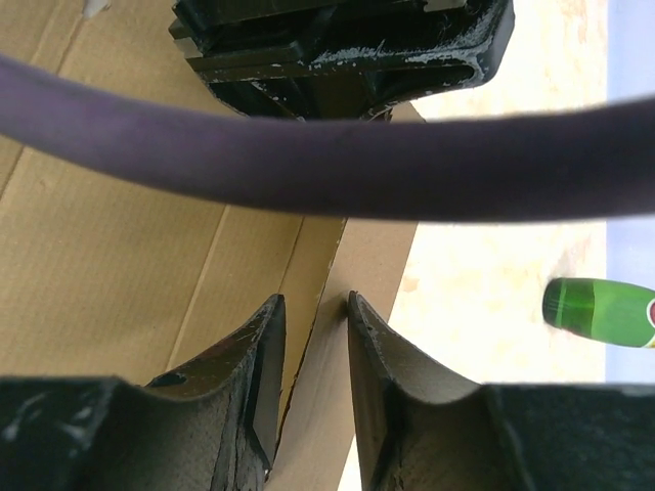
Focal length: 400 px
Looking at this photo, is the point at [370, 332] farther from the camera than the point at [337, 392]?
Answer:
No.
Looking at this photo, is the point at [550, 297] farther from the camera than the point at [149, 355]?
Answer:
Yes.
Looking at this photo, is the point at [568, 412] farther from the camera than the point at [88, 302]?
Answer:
No.
